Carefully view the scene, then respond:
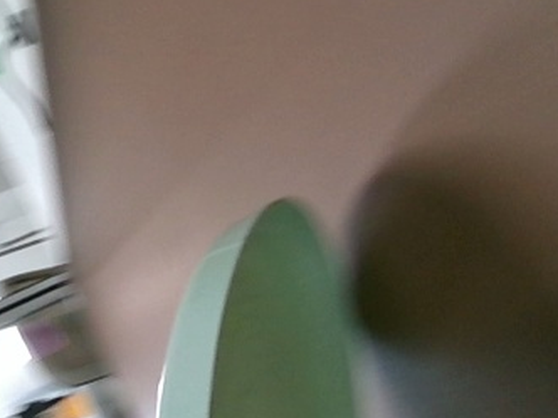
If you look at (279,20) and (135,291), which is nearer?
(279,20)

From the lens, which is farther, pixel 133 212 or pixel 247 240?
pixel 133 212

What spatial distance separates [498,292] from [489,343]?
0.024 metres

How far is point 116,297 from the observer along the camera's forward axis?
83.9cm

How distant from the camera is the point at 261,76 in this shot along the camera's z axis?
28.6 centimetres

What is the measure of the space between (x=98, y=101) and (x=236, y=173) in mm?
224

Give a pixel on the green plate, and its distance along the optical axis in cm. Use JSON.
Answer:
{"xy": [269, 373], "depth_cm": 24.5}

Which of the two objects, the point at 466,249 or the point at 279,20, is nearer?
the point at 466,249

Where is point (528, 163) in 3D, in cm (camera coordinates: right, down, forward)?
(6.8, -1.2, 18.5)

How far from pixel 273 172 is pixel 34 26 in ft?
1.327

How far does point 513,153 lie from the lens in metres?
0.188

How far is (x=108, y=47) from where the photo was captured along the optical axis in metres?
0.449

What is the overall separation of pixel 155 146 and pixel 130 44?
7.4 cm

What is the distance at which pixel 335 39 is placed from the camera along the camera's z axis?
9.13 inches

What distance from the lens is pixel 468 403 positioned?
25.7 centimetres

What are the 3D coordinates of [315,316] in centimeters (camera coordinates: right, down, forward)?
(1.4, 4.3, 26.1)

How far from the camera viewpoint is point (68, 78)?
1.894 ft

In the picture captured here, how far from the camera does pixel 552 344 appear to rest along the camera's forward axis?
20.6 cm
